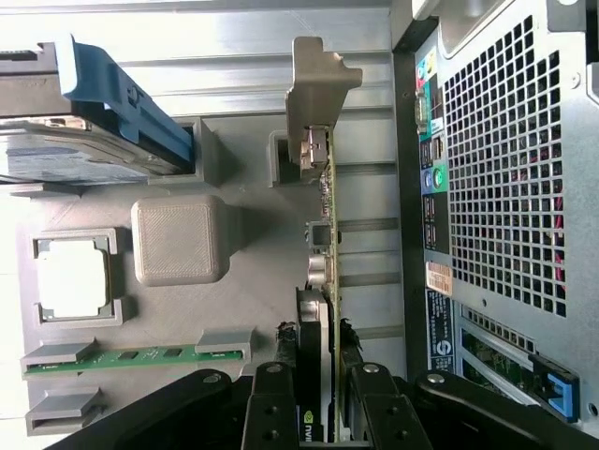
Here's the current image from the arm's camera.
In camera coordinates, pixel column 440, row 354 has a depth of 25 cm.
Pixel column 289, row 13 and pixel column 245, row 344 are 23 cm apart.
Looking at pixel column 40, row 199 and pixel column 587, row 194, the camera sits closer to pixel column 587, row 194.
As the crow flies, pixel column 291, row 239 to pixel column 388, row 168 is 9 cm.
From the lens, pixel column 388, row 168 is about 27 cm away.
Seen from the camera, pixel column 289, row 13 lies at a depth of 26 cm.
